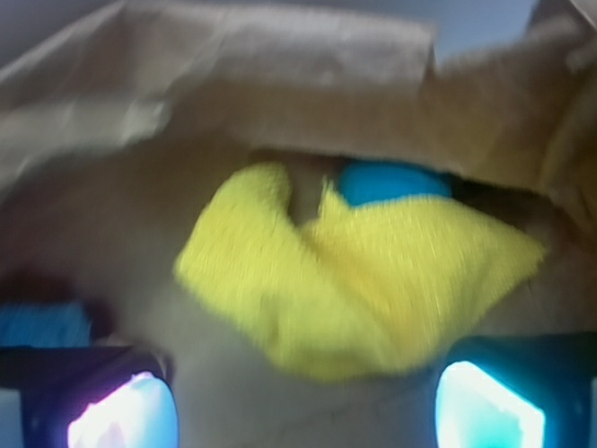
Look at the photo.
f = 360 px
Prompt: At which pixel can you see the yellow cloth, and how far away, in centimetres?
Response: (x=362, y=287), 10.2 centimetres

